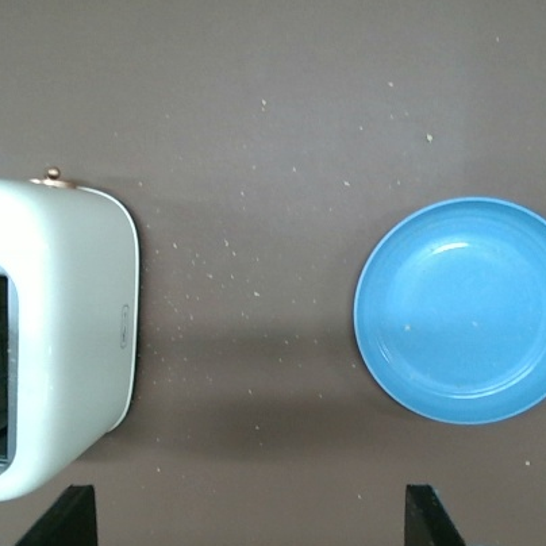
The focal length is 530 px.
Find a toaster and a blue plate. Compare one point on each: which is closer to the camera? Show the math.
Toaster: at (52, 333), depth ≈ 34.2 cm
Blue plate: at (470, 308), depth ≈ 46.6 cm
Compare the depths: 34.2 < 46.6
Closer to the camera: toaster
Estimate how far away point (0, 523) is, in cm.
53.8
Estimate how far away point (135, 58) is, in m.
0.467
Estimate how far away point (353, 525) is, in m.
0.509
